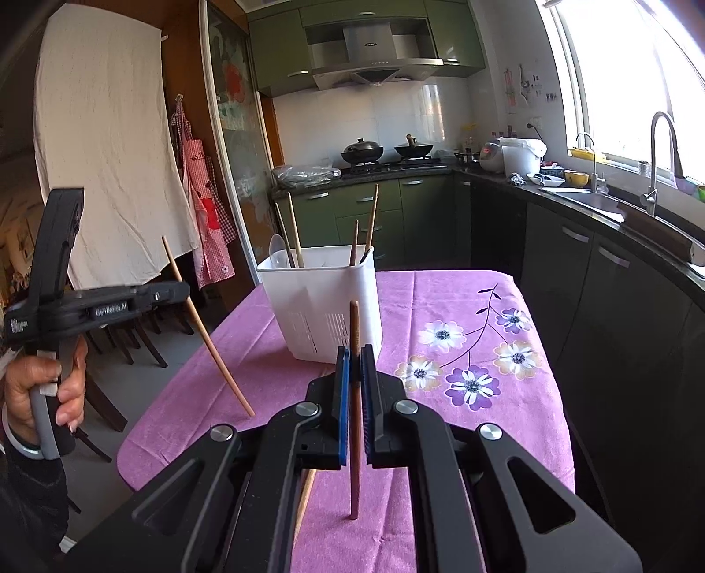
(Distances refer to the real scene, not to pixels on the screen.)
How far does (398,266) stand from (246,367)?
1.749 meters

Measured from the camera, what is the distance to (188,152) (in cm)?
106.2

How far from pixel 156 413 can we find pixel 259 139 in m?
1.884

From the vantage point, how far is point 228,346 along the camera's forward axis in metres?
0.460

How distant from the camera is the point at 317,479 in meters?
0.232

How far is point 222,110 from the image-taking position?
1.105 m

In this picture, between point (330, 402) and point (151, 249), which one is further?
point (151, 249)

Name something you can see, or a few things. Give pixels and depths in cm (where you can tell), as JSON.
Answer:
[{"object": "reddish-brown chopstick", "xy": [355, 419]}, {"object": "white spoon", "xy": [278, 254], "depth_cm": 37.0}]

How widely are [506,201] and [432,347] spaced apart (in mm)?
1052

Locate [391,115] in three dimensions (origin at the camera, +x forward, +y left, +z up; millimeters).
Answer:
(1931, -346, 1477)

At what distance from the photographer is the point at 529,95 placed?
112.7 cm

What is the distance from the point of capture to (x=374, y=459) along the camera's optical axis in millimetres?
64

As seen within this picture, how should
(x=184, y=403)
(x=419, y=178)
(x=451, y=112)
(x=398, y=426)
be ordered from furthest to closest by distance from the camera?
(x=451, y=112) → (x=419, y=178) → (x=184, y=403) → (x=398, y=426)

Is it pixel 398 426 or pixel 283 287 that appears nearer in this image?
pixel 398 426

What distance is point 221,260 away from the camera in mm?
1290

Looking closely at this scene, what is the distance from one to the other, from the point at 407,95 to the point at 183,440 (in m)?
2.543

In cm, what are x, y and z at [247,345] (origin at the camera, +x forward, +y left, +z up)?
(45.5, 18.4, -9.8)

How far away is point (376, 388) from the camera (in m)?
0.085
